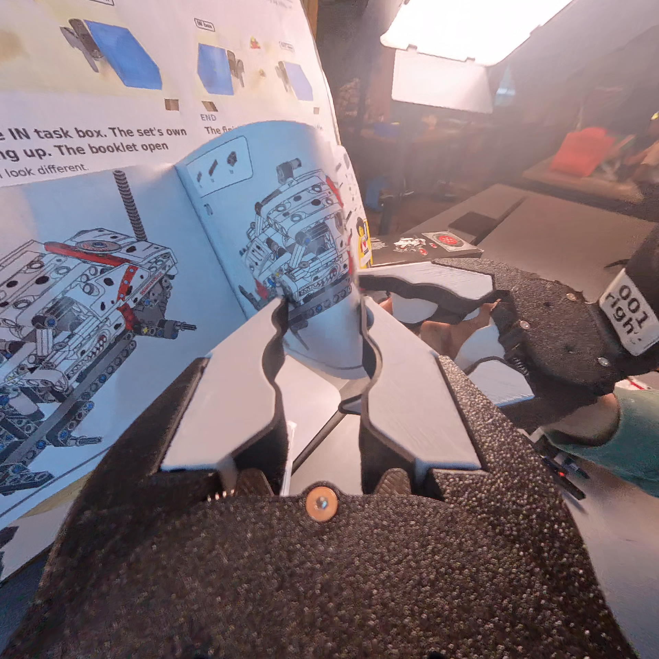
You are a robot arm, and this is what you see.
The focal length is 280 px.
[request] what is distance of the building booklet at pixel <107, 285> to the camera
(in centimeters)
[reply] 13.9 cm
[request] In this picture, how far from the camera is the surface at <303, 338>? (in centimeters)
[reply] 15.7 cm
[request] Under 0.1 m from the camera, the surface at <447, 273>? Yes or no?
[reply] No
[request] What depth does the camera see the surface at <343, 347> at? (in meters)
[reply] 0.155 m
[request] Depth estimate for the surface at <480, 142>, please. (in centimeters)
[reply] 278.7 cm
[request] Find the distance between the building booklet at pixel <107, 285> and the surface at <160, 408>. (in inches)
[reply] 4.0 in
